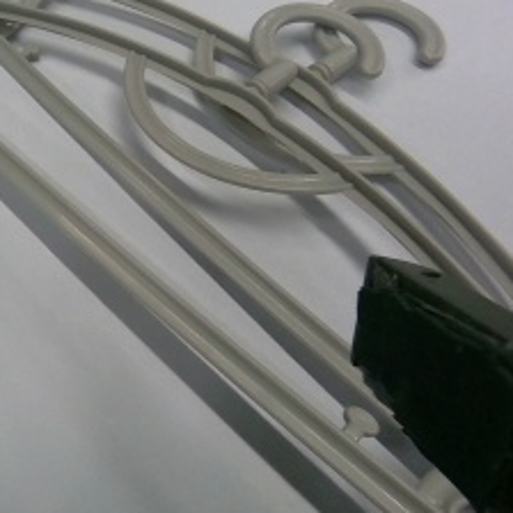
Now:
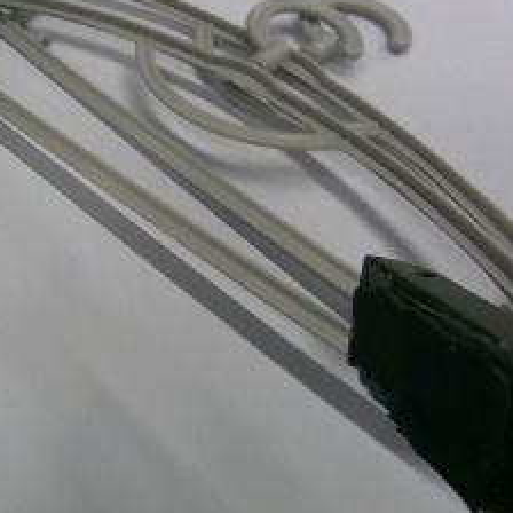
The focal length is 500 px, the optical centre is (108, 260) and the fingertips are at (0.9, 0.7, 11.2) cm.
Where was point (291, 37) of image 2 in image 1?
[304, 49]
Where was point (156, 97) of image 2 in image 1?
[143, 130]
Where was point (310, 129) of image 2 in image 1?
[310, 167]
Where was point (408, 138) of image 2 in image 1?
[425, 177]
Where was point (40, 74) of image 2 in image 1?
[25, 94]
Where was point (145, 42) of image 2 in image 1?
[136, 61]
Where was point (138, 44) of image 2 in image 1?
[128, 64]
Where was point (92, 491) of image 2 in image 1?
out of view
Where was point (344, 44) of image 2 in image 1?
[362, 61]
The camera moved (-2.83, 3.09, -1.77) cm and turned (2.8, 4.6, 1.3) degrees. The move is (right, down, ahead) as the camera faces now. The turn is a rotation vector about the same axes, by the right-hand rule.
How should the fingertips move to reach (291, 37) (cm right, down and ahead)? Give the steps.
Same point in image 1: (304, 49)
Lens distortion: small
Corrected for the turn = (304, 49) rotated by (-2.8, -4.6, -1.3) degrees = (252, 79)
Shift in y = 79 - 37 = 42 px
Pixels from centre = 79 - 260 = -181 px
Depth = (focal length * move down - pixels from centre * move ahead) / shift = (500 * 3.09 - (-181) * (-1.77)) / 42 = (1545 - 320.37) / 42 = 1224.63 / 42 = 29.2 cm
Right of the camera = (x - centre x) * depth / focal length = (291 - 108) * 29.2 / 500 = 10.7 cm
Down from the camera = (y - centre y) * depth / focal length = (37 - 260) * 29.2 / 500 = -13.0 cm
Offset = (right, down, depth) - fingertips = (10.7, -13.0, 29.2) - (0.9, 0.7, 11.2) = (9.8, -13.7, 18.0) cm
Would the fingertips close on that exact spot? no
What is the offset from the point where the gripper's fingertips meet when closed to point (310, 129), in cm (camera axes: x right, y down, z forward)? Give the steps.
Same point in image 1: (310, 167)
Lens distortion: small
Corrected for the turn = (310, 167) rotated by (-2.8, -4.6, -1.3) degrees = (262, 190)
Shift in y = 190 - 129 = 61 px
Pixels from centre = 190 - 260 = -70 px
Depth = (focal length * move down - pixels from centre * move ahead) / shift = (500 * 3.09 - (-70) * (-1.77)) / 61 = (1545 - 123.9) / 61 = 1421.1 / 61 = 23.3 cm
Right of the camera = (x - centre x) * depth / focal length = (310 - 108) * 23.3 / 500 = 9.4 cm
Down from the camera = (y - centre y) * depth / focal length = (129 - 260) * 23.3 / 500 = -6.1 cm
Offset = (right, down, depth) - fingertips = (9.4, -6.1, 23.3) - (0.9, 0.7, 11.2) = (8.5, -6.8, 12.1) cm
Would the fingertips close on that exact spot? no
